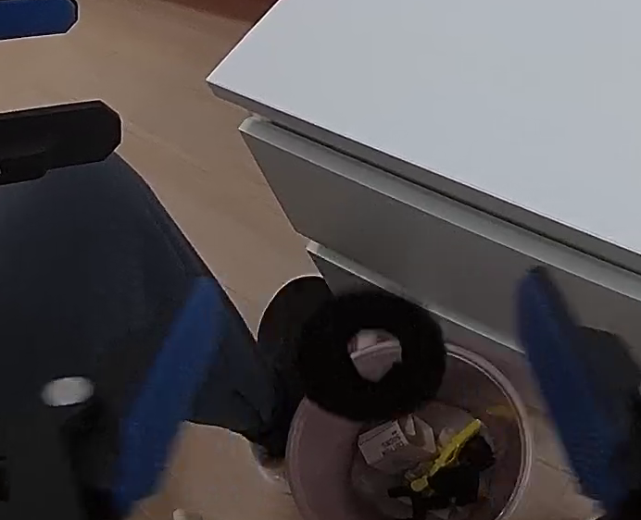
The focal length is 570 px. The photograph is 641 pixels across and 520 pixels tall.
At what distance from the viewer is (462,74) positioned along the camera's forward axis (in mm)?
276

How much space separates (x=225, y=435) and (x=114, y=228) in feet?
1.59

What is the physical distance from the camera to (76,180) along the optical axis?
0.29 metres

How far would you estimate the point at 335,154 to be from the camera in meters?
0.33

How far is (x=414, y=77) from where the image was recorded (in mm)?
283

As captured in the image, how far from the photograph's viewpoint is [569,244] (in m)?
0.26

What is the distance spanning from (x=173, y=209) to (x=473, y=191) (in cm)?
73.5

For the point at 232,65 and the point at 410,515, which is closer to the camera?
the point at 232,65

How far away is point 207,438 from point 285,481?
132 millimetres

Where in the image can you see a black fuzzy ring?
(374, 353)

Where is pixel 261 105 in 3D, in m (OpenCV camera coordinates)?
(-0.033, -0.084, 0.304)

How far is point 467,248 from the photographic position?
0.31 m

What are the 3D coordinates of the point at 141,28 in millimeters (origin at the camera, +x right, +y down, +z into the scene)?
(-406, -494, 1142)

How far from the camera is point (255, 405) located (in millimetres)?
487

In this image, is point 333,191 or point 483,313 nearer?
point 333,191

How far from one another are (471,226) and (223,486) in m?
0.55

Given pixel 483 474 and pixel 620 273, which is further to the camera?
pixel 483 474

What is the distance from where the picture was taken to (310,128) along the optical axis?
29.4 centimetres

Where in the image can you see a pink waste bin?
[324,501]
